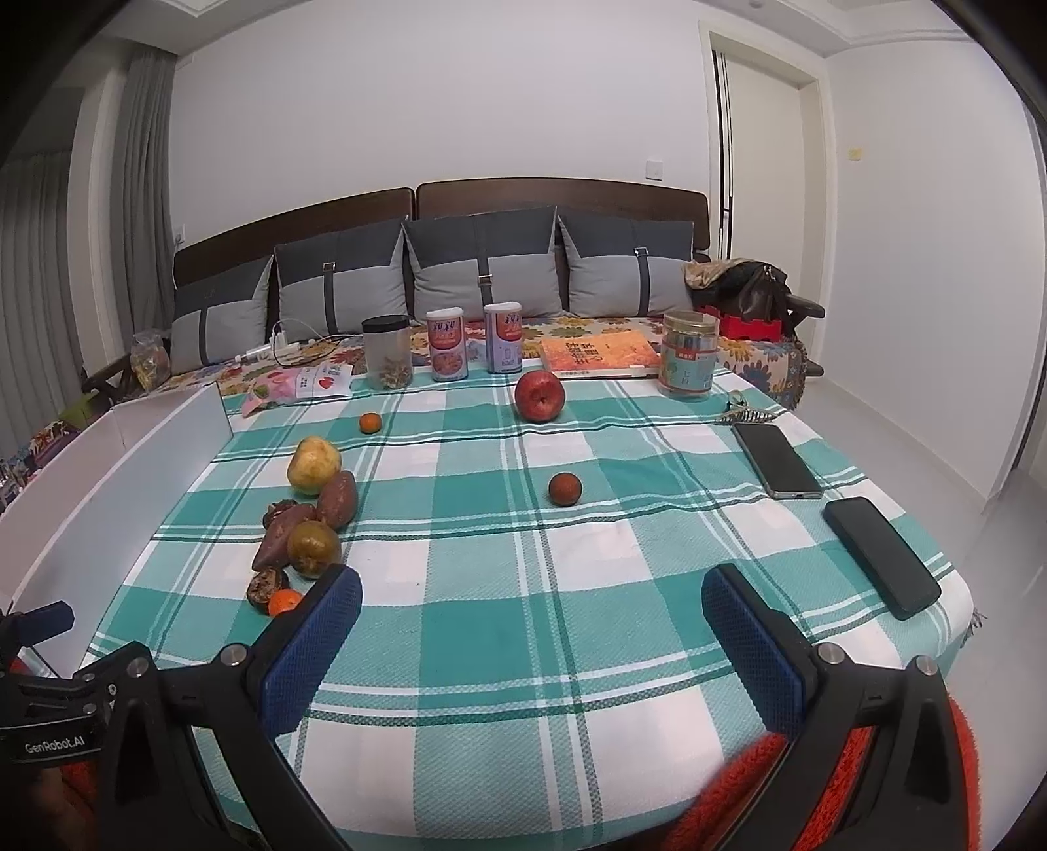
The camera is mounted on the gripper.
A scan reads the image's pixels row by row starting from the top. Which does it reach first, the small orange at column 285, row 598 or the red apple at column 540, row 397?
The red apple.

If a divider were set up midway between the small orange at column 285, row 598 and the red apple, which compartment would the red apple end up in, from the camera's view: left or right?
Right.

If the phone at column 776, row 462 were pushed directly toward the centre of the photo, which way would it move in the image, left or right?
Left.

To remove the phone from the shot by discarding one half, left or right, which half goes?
Right.

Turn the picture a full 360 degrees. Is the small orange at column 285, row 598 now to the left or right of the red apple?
Left.

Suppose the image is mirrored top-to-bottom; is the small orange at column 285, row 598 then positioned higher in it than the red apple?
Yes.

